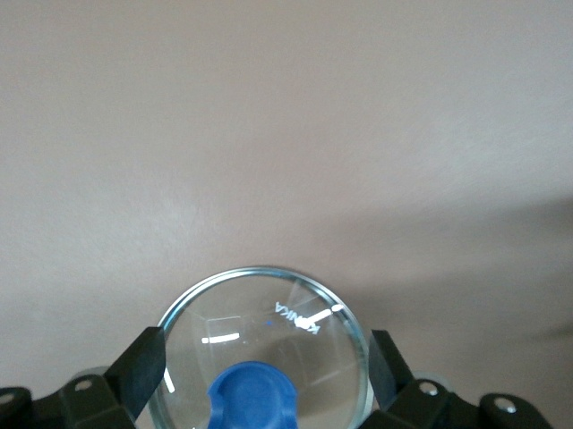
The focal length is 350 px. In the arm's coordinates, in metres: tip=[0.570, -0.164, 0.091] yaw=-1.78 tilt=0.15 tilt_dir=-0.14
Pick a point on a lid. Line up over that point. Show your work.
Lid: at (269, 323)
Where the gripper would land: (277, 307)
Offset right in the image ≈ -0.008 m
Offset up in the image ≈ -0.012 m
Image right, in the arm's axes = (cos(yaw), sin(yaw)) = (cos(-1.78), sin(-1.78)) = (-0.208, -0.978)
Image up, in the arm's axes = (-sin(yaw), cos(yaw)) = (0.978, -0.208)
Move = offset right × image right + offset up × image up = -0.008 × (-0.208, -0.978) + (-0.012) × (0.978, -0.208) = (-0.010, 0.010) m
New position = tip + move = (0.570, -0.164) + (-0.010, 0.010) = (0.560, -0.154) m
Length of the move = √((-0.010)² + 0.010²) = 0.014 m
Lined up before moving (within 0.02 m)? 0.014 < 0.02, so yes
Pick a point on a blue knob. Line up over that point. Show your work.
Blue knob: at (253, 396)
Where the gripper would land: (277, 307)
Offset right in the image ≈ -0.014 m
Offset up in the image ≈ -0.046 m
Image right, in the arm's axes = (cos(yaw), sin(yaw)) = (cos(-1.78), sin(-1.78)) = (-0.208, -0.978)
Image up, in the arm's axes = (-sin(yaw), cos(yaw)) = (0.978, -0.208)
Move = offset right × image right + offset up × image up = -0.014 × (-0.208, -0.978) + (-0.046) × (0.978, -0.208) = (-0.042, 0.023) m
New position = tip + move = (0.570, -0.164) + (-0.042, 0.023) = (0.528, -0.141) m
Length of the move = √((-0.042)² + 0.023²) = 0.048 m
Lined up before moving (within 0.02 m)? 0.048 ≥ 0.02, so no
